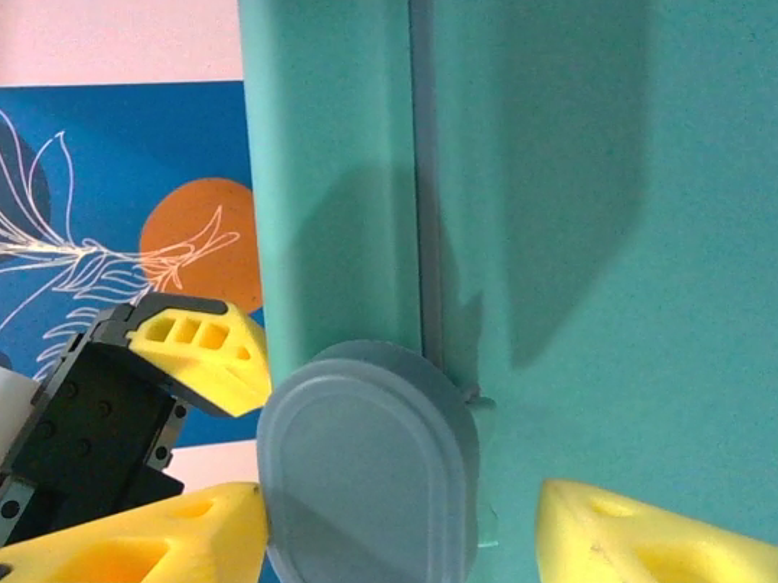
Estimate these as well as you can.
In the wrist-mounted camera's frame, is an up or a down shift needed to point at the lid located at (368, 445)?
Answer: up
